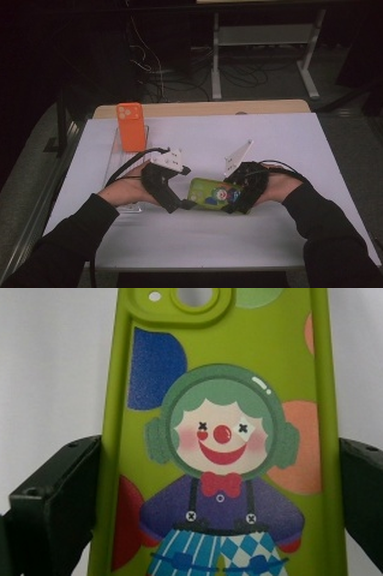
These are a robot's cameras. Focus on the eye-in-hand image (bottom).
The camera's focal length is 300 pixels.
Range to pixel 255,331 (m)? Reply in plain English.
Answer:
Pixel 255,331 appears at a camera distance of 0.091 m.
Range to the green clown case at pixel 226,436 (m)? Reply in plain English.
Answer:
The green clown case at pixel 226,436 appears at a camera distance of 0.083 m.
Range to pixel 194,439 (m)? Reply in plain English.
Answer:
Pixel 194,439 appears at a camera distance of 0.083 m.
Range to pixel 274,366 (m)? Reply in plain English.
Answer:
Pixel 274,366 appears at a camera distance of 0.088 m.
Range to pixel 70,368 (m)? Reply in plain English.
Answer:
Pixel 70,368 appears at a camera distance of 0.189 m.
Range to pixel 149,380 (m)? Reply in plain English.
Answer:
Pixel 149,380 appears at a camera distance of 0.087 m.
